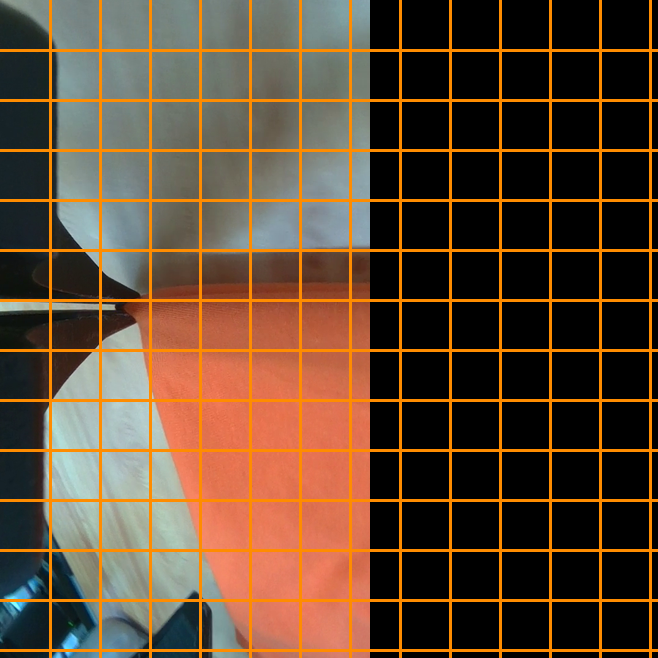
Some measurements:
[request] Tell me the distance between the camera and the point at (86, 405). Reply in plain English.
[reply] Depth: 22.3 centimetres.
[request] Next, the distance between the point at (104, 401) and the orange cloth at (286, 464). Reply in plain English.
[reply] It comes to 10.1 centimetres.
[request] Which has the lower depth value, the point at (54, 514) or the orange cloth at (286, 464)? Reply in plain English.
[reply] The nearer one is the orange cloth at (286, 464).
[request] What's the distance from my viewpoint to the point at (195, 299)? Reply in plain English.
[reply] It's about 13.1 centimetres away.
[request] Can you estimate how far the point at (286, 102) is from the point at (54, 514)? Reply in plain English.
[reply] Straight line: 37.6 centimetres.
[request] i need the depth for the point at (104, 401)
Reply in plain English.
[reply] Its depth is about 21.0 centimetres.
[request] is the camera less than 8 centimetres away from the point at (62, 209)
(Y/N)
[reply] N
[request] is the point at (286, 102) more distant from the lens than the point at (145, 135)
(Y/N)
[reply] N
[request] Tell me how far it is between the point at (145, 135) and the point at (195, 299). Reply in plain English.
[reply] I'd say 5.2 centimetres.
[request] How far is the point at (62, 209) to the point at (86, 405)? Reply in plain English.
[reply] ~11.4 centimetres
